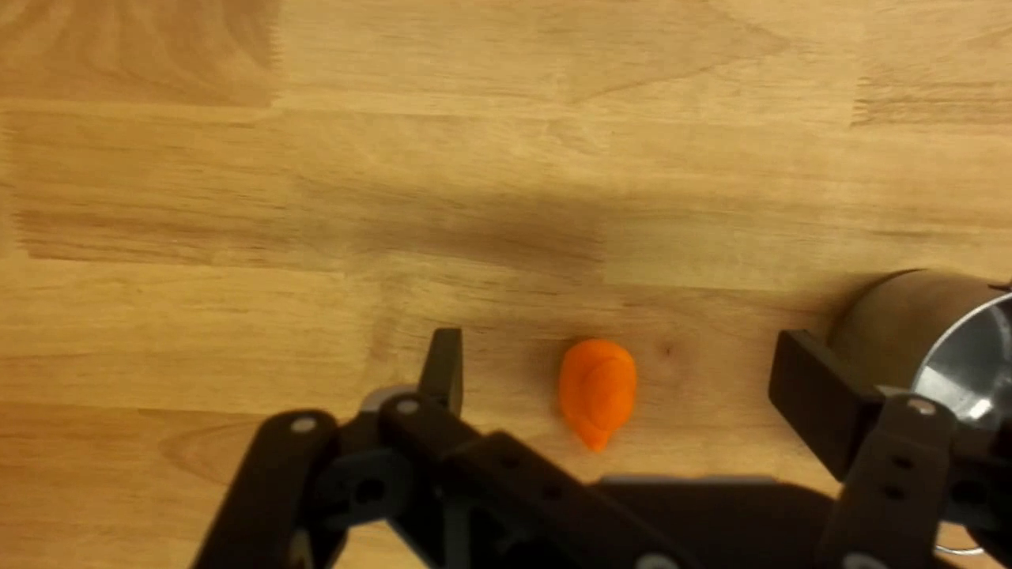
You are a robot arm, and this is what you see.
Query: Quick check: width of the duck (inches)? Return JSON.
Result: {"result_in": 1.5}
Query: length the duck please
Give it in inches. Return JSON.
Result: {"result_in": 2.1}
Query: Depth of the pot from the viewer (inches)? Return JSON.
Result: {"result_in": 9.6}
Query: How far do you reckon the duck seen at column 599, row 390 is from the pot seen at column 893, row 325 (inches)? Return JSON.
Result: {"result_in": 5.0}
